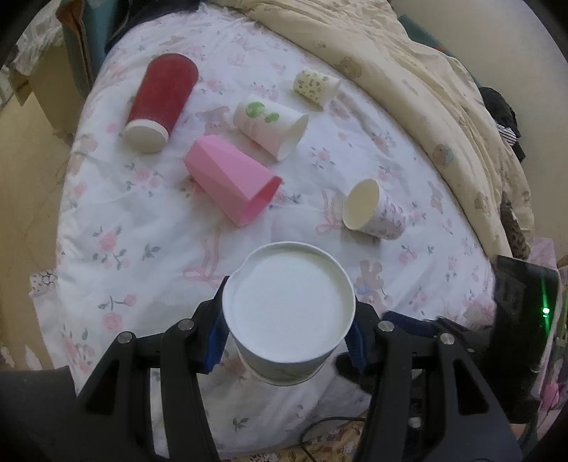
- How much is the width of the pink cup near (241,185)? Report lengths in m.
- roughly 0.055 metres
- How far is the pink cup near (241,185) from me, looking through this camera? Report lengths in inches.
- roughly 7.5 inches
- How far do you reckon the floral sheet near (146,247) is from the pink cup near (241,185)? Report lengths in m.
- roughly 0.119 metres
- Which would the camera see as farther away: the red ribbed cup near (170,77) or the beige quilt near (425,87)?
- the beige quilt
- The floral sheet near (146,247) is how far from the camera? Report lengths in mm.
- roughly 192 millimetres
